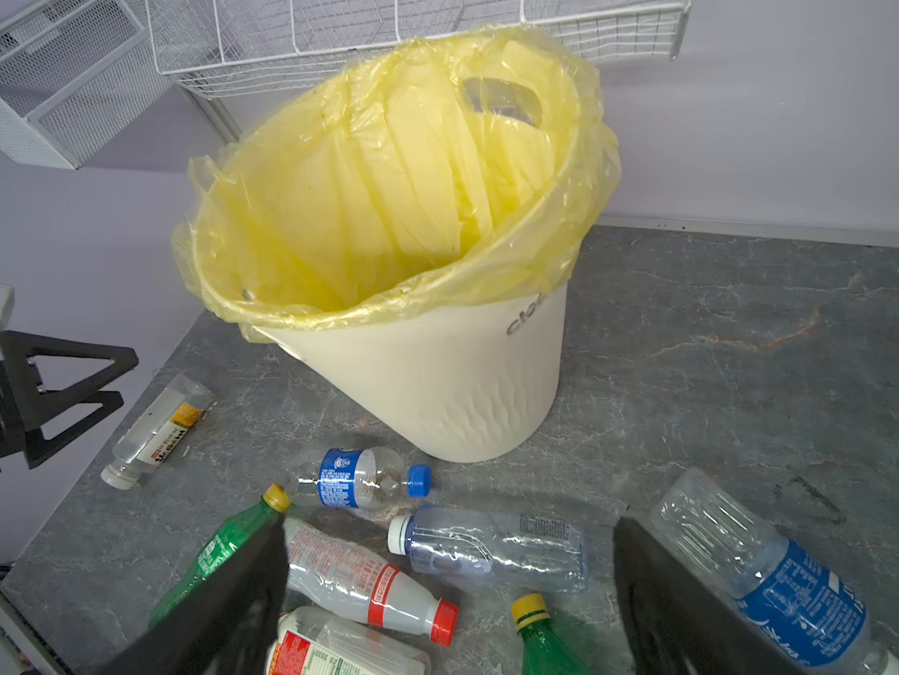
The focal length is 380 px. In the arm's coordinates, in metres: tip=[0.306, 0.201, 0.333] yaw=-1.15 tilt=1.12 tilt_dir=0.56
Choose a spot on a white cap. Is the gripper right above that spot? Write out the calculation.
White cap: pixel (395, 535)
Where the gripper would land: (538, 597)
Offset right in the image ≈ -0.128 m
Offset up in the image ≈ 0.047 m
Image right, in the arm's axes = (cos(yaw), sin(yaw)) = (cos(-1.15), sin(-1.15)) = (0.408, -0.913)
Image up, in the arm's axes = (-sin(yaw), cos(yaw)) = (0.913, 0.408)
Move = offset right · image right + offset up · image up = -0.128 · (0.408, -0.913) + 0.047 · (0.913, 0.408) = (-0.009, 0.136) m
New position = tip + move = (0.306, 0.201) + (-0.009, 0.136) = (0.297, 0.337) m
Length of the move = √((-0.009)² + 0.136²) = 0.136 m
Lined up (within 0.02 m)? 0.136 ≥ 0.02, so no
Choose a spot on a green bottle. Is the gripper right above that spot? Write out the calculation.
Green bottle: pixel (227, 535)
Where the gripper would land: (538, 597)
Offset right in the image ≈ -0.311 m
Offset up in the image ≈ 0.055 m
Image right, in the arm's axes = (cos(yaw), sin(yaw)) = (cos(-1.15), sin(-1.15)) = (0.408, -0.913)
Image up, in the arm's axes = (-sin(yaw), cos(yaw)) = (0.913, 0.408)
Move = offset right · image right + offset up · image up = -0.311 · (0.408, -0.913) + 0.055 · (0.913, 0.408) = (-0.077, 0.306) m
New position = tip + move = (0.306, 0.201) + (-0.077, 0.306) = (0.229, 0.507) m
Length of the move = √((-0.077)² + 0.306²) = 0.316 m
Lined up (within 0.02 m)? 0.316 ≥ 0.02, so no
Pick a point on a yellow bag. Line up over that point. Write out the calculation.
Yellow bag: pixel (418, 190)
Where the gripper would land: (538, 597)
Offset right in the image ≈ -0.066 m
Offset up in the image ≈ 0.336 m
Image right, in the arm's axes = (cos(yaw), sin(yaw)) = (cos(-1.15), sin(-1.15)) = (0.408, -0.913)
Image up, in the arm's axes = (-sin(yaw), cos(yaw)) = (0.913, 0.408)
Move = offset right · image right + offset up · image up = -0.066 · (0.408, -0.913) + 0.336 · (0.913, 0.408) = (0.280, 0.197) m
New position = tip + move = (0.306, 0.201) + (0.280, 0.197) = (0.586, 0.398) m
Length of the move = √(0.280² + 0.197²) = 0.342 m
Already lined up (within 0.02 m)? 0.342 ≥ 0.02, so no
